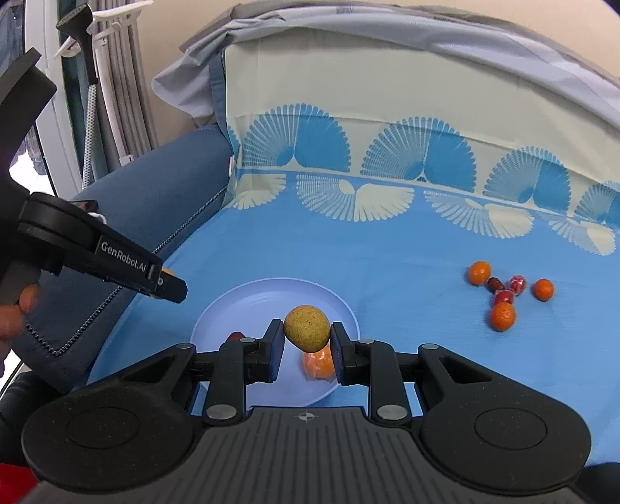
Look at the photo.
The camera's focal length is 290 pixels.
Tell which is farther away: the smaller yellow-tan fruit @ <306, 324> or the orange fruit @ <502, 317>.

orange fruit

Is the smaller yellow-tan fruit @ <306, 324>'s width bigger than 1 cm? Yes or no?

Yes

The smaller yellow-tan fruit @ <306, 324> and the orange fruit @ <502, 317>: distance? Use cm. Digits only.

31.9

